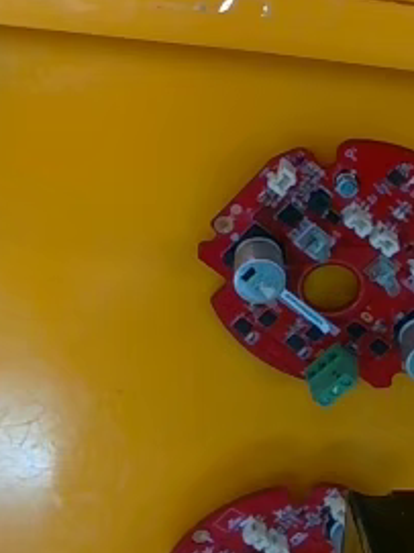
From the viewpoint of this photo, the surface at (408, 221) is 0.258 m away.
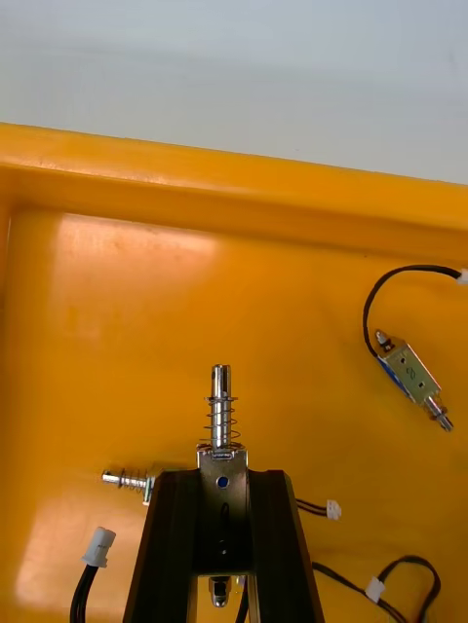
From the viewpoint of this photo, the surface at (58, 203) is 0.182 m away.
